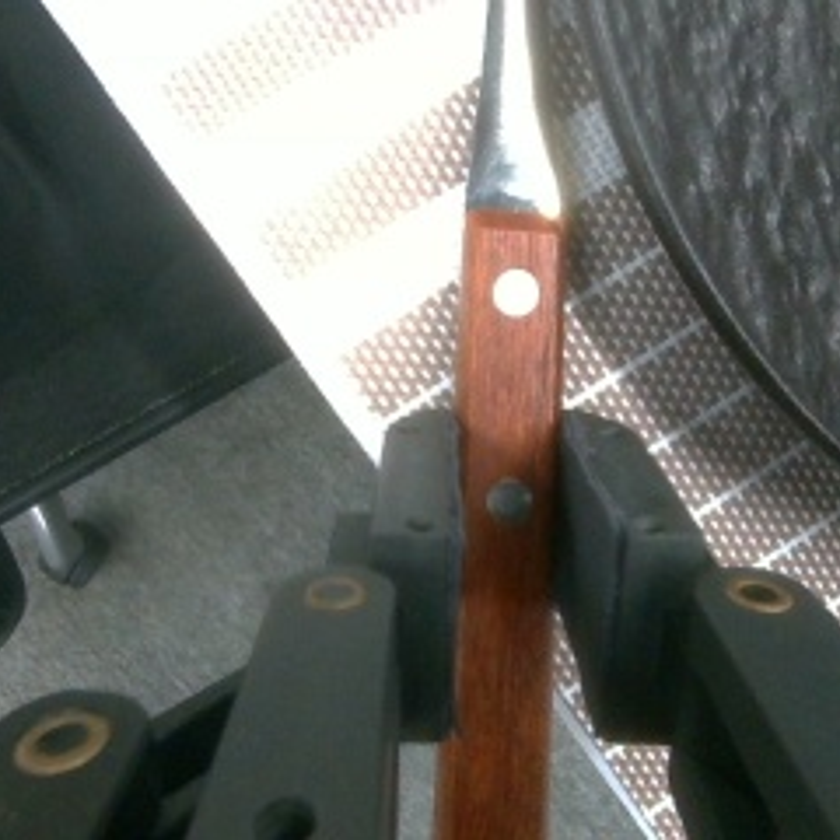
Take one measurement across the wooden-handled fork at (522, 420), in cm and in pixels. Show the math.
Physical size ~ 1.2 cm
Edges: (461, 419), (559, 422)
Size in pixels = sqrt((559 - 461)**2 + (422 - 419)**2) = 98 px
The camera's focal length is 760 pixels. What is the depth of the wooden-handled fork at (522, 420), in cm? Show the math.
Depth = focal length * physical size / size in pixels = 760 * 1.2 / 98 = 9.3 cm
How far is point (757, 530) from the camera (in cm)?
11.7
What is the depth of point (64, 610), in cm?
67.4
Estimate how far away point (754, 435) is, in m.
0.12
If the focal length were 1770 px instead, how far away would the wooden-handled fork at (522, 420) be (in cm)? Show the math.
Depth = focal length * physical size / size in pixels = 1770 * 1.2 / 98 = 21.7 cm
